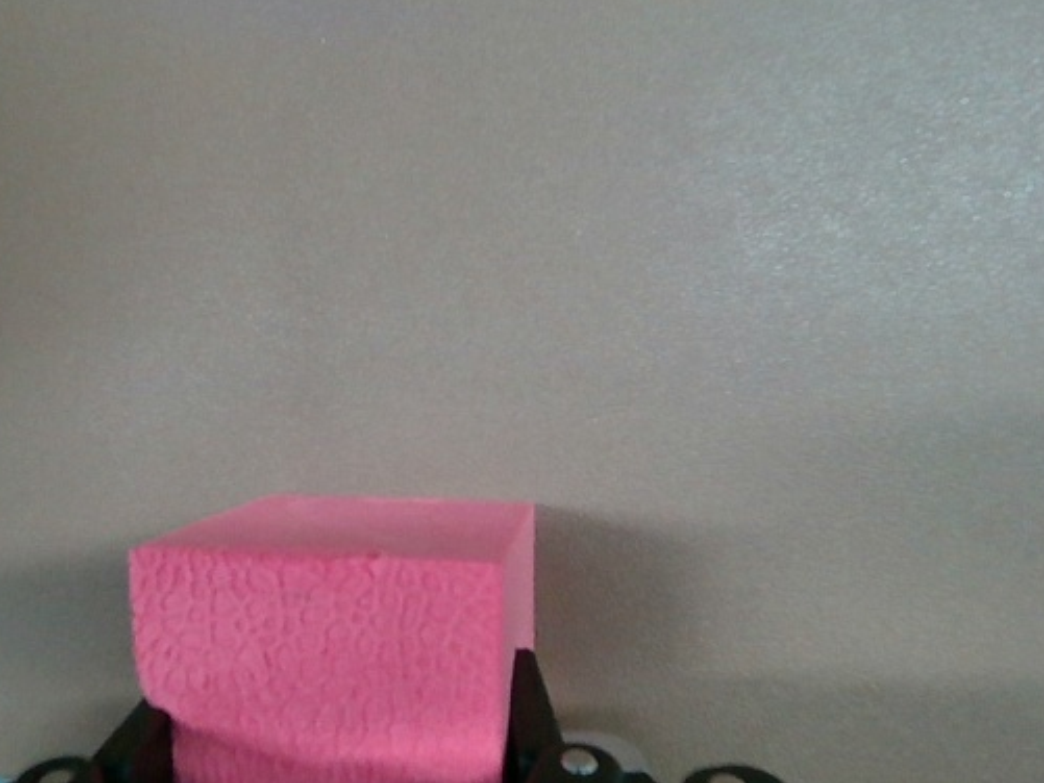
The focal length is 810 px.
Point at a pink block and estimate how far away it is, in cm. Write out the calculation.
Position in the image: (326, 642)
Edges: (144, 691), (507, 691)
Span in pixels = 507 - 144 = 363 px
Real span: about 5.5 cm
Distance = focal length * real span / span in pixels = 810 * 5.5 / 363 = 12.3 cm
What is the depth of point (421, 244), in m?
0.176
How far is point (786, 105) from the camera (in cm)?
15.9
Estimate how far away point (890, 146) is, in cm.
15.4
